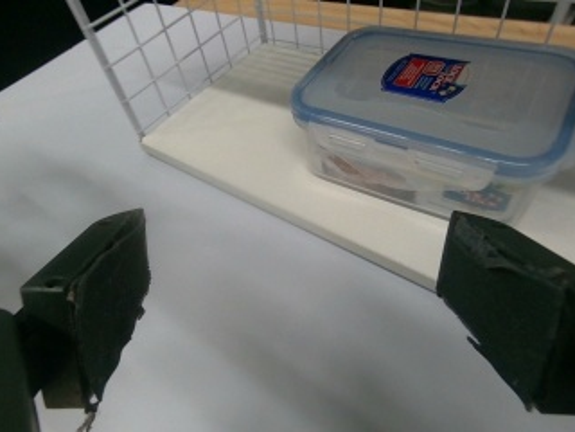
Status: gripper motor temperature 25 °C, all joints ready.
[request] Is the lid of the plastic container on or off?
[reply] The lid is on the container.
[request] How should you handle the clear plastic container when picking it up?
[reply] Grip opposite sides firmly and keep it level.
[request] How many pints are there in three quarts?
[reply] There are six pints in three quarts.
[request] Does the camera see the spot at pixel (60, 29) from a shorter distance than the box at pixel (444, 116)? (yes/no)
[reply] no
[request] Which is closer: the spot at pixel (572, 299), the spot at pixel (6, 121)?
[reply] the spot at pixel (572, 299)
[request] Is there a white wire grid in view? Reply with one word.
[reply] Yes
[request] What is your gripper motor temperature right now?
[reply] My gripper motor temperature is 25 °C.
